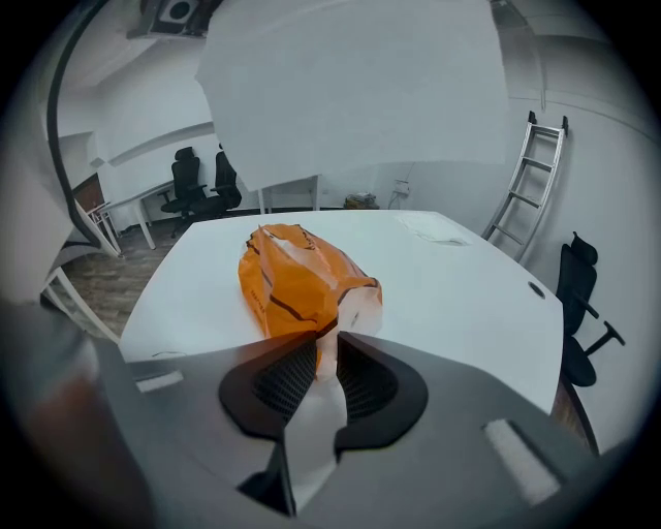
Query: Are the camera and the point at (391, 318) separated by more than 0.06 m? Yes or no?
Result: Yes.
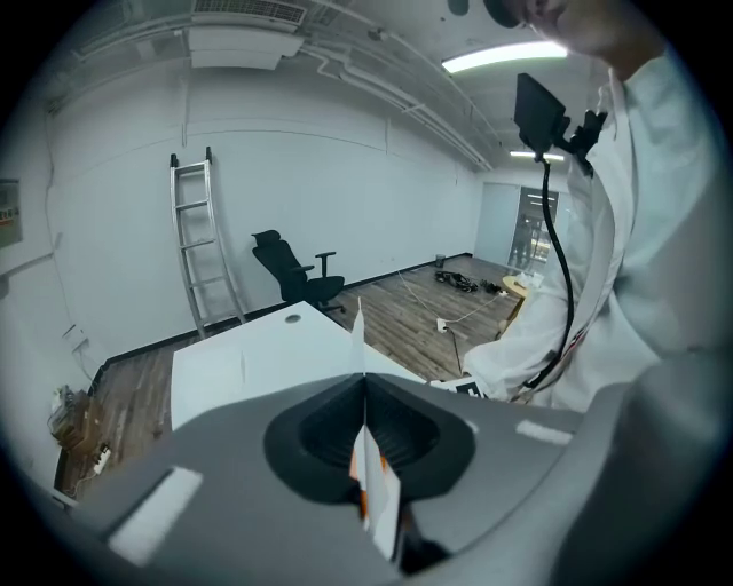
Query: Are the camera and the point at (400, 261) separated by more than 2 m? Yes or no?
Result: Yes.
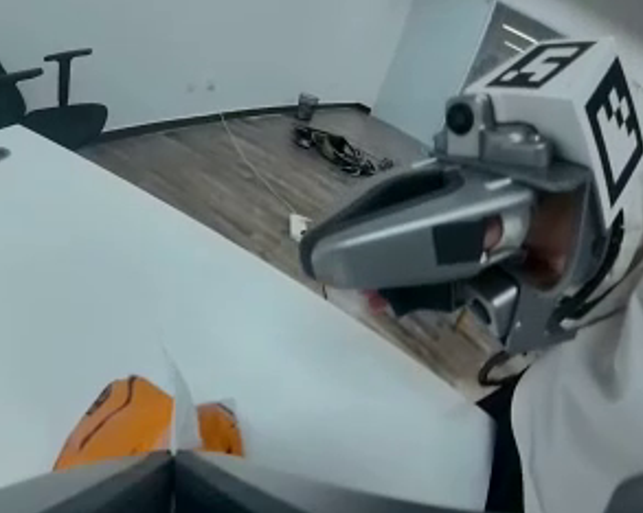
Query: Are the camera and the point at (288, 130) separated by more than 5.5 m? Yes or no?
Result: No.
